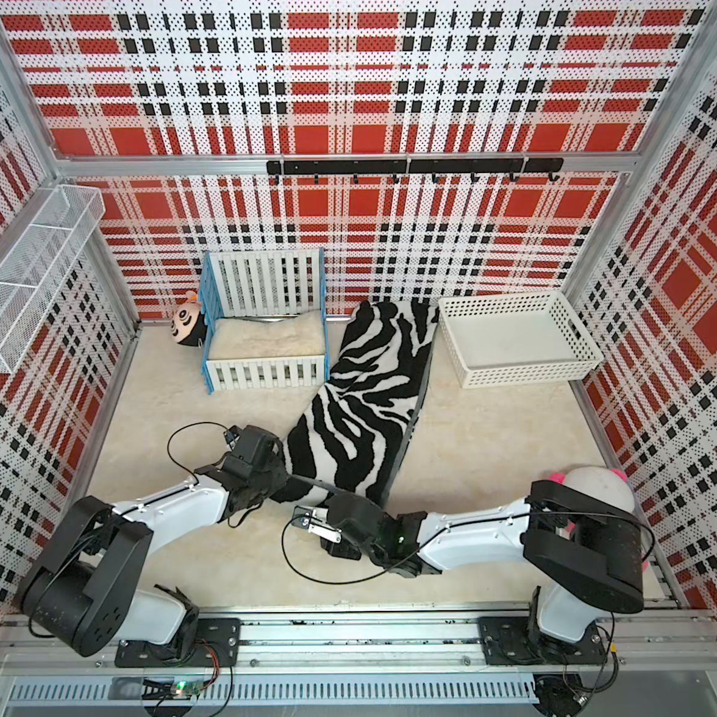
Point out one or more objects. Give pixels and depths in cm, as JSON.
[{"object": "white plastic basket", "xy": [546, 346], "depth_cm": 118.2}, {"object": "panda plush toy", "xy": [188, 325], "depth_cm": 111.2}, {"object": "green circuit board", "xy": [153, 689], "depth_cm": 73.5}, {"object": "white wire mesh shelf", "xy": [32, 287], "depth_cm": 71.0}, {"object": "black hook rail", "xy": [516, 167], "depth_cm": 89.9}]
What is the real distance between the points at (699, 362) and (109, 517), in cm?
96.8
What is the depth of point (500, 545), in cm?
50.5
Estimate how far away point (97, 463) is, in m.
0.969
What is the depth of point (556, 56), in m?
0.785
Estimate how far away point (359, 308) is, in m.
1.253
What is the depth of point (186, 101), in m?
0.836
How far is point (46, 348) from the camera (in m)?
0.913
